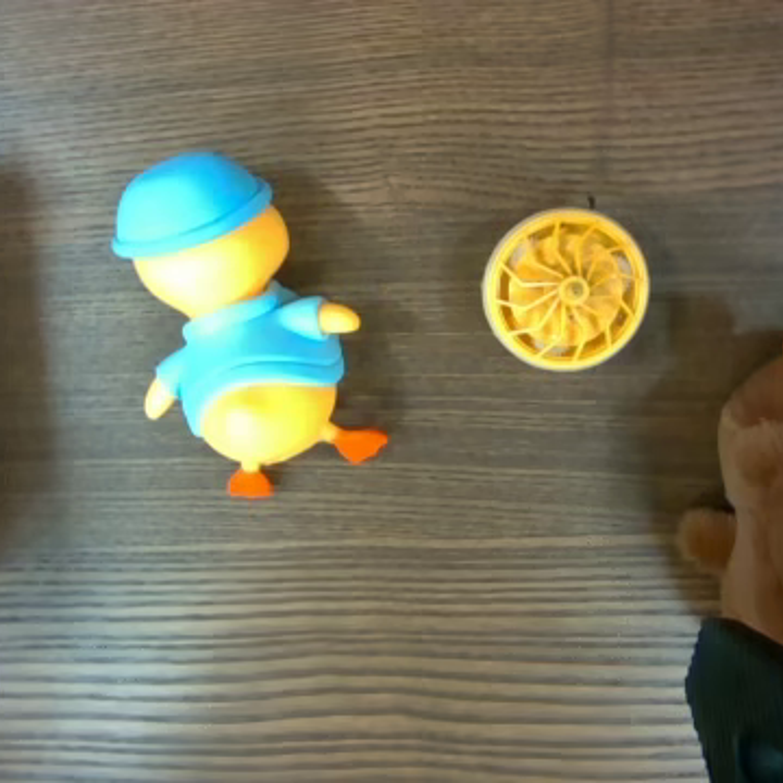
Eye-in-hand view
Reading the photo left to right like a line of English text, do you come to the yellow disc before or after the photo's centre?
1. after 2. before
1
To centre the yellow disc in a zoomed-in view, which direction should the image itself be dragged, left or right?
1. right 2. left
2
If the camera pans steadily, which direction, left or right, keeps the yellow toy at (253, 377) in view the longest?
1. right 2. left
2
